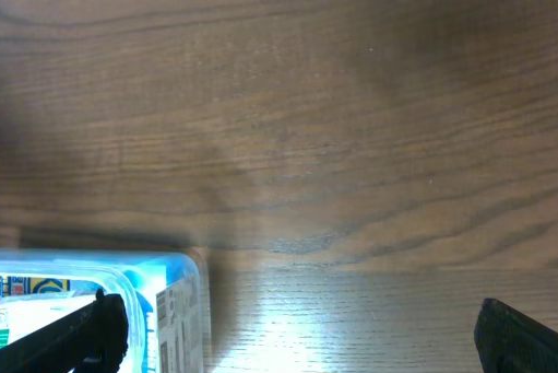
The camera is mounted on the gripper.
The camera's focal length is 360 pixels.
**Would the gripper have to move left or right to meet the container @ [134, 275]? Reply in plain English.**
Horizontally, the container @ [134, 275] is offset from the gripper to the left.

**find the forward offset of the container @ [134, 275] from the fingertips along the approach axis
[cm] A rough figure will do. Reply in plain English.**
In the pointing direction, the distance still to close between the jaws and the container @ [134, 275] is 11 cm.

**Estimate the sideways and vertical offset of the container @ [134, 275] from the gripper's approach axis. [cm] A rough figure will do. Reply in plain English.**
To line the gripper up with the container @ [134, 275] in its own frame, it should move 10 cm left and 7 cm down.

